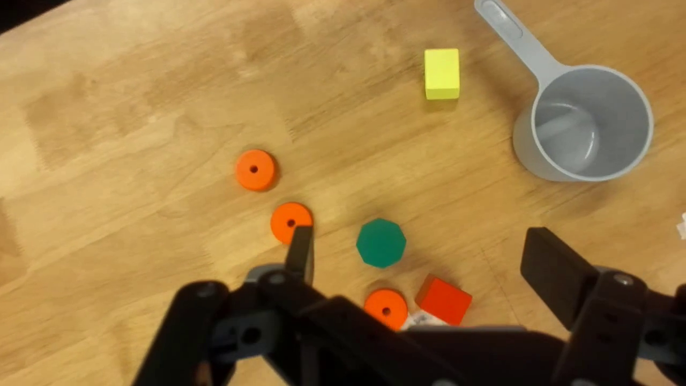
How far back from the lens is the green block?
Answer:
12.0 inches
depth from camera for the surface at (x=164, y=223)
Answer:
14.0 inches
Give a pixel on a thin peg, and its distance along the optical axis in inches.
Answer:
can't see any thin peg
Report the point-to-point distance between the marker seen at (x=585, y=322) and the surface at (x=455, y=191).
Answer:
not in the image
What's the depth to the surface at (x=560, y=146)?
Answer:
13.4 inches
